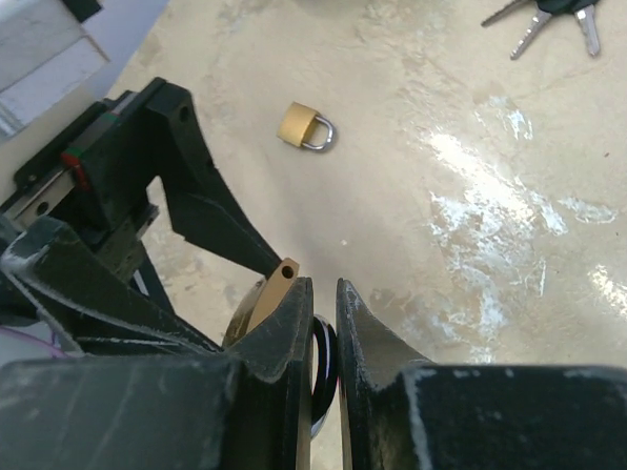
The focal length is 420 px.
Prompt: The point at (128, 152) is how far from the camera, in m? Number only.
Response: 0.187

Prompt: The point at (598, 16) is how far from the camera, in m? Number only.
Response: 0.266

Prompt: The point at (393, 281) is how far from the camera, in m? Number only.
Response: 0.312

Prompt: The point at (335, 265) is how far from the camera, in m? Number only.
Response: 0.343

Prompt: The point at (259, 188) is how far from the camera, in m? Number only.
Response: 0.406

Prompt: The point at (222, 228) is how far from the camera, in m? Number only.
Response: 0.234

